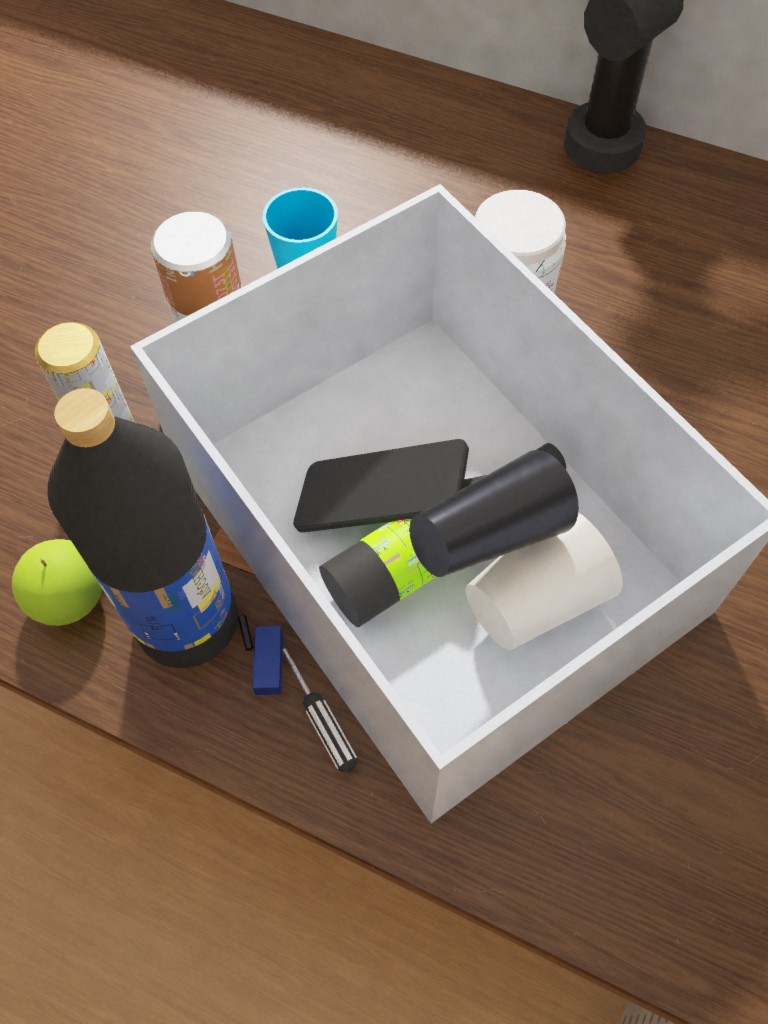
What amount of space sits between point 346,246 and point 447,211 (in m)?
0.10

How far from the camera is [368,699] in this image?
0.67 meters

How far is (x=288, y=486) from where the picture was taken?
876 mm

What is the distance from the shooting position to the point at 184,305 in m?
0.91

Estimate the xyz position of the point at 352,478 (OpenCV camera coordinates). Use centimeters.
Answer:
(-2.8, -2.9, 84.3)

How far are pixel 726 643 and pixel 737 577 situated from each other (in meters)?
0.09

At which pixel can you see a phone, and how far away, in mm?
(380, 485), 823 mm

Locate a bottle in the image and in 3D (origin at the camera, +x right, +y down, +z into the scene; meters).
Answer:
(141, 531), at (-0.150, 0.012, 0.594)

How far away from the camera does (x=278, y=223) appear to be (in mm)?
925

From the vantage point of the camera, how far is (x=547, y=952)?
0.69 metres

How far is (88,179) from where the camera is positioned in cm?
107.2

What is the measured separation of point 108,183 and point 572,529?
0.67m

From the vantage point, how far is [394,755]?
0.71m

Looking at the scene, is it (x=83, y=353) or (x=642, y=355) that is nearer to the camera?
(x=83, y=353)

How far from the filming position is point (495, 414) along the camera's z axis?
0.91 m

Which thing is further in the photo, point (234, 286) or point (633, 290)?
point (633, 290)

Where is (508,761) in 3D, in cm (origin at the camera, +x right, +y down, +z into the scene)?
(9.6, 19.1, 73.6)

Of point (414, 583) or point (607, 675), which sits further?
point (414, 583)

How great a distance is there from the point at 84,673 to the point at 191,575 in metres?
0.19
